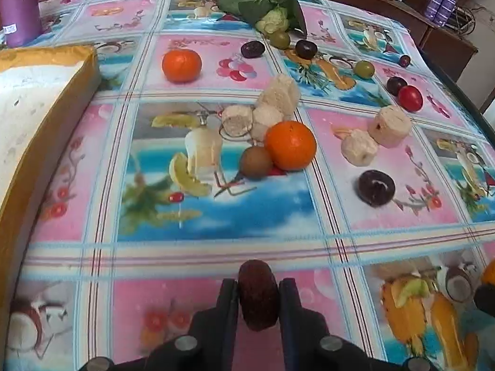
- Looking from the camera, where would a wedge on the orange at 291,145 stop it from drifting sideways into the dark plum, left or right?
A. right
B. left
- A. right
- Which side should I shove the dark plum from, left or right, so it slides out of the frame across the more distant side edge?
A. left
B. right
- B. right
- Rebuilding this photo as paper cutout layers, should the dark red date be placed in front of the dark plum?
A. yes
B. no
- A. yes
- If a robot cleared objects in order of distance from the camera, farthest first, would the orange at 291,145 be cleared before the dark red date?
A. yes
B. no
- A. yes
